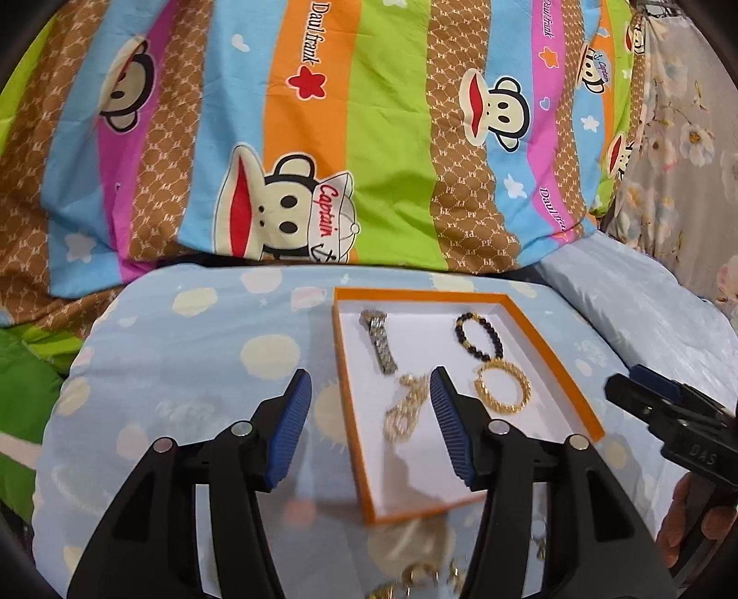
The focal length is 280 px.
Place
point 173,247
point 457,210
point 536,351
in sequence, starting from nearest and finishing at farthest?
point 536,351 → point 173,247 → point 457,210

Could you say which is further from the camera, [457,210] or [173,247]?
[457,210]

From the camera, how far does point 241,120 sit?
0.31 metres

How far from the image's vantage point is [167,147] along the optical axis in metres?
0.33

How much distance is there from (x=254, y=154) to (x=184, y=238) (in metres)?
0.15

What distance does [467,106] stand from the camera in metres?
0.44

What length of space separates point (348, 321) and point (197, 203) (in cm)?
28.4

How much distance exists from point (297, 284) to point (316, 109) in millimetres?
275

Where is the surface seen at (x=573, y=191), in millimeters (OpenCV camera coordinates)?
(542, -285, 571)

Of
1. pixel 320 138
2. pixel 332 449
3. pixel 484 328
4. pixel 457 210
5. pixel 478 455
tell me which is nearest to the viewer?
pixel 478 455

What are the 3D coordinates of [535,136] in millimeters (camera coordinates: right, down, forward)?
(390, -381, 503)

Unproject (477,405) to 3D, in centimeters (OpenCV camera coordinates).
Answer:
(3.7, 3.6, 8.7)

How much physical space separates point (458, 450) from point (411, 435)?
121 mm

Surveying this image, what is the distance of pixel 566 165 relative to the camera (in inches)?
22.14

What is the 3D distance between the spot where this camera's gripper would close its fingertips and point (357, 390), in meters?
0.09

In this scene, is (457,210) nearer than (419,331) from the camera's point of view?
No

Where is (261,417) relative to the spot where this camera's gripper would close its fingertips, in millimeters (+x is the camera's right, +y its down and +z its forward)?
(-34, 3, -50)

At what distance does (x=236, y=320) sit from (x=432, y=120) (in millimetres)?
441

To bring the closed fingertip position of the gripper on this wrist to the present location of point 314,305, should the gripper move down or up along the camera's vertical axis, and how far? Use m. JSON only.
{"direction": "up", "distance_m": 0.028}

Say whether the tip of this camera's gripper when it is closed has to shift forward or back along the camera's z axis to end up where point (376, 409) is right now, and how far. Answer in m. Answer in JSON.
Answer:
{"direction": "forward", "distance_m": 0.070}

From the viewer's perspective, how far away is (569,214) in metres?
0.55

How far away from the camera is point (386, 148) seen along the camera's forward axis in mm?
401

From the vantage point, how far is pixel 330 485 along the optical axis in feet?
0.48

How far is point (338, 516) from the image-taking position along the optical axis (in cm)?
13.2

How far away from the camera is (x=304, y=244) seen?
374 mm

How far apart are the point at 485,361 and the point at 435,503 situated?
15.1 centimetres

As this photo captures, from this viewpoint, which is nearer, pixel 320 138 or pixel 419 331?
pixel 419 331
